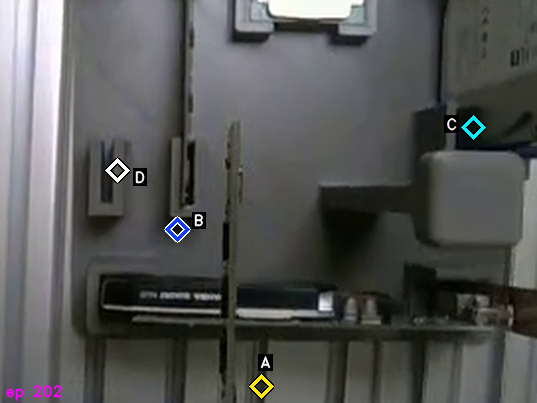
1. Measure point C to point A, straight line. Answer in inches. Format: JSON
{"estimate_in": 6.0}
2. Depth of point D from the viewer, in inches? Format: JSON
{"estimate_in": 13.4}
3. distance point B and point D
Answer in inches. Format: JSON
{"estimate_in": 1.7}
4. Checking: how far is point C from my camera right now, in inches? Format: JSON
{"estimate_in": 13.8}
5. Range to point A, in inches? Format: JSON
{"estimate_in": 14.9}
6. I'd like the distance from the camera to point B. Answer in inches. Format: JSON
{"estimate_in": 14.4}
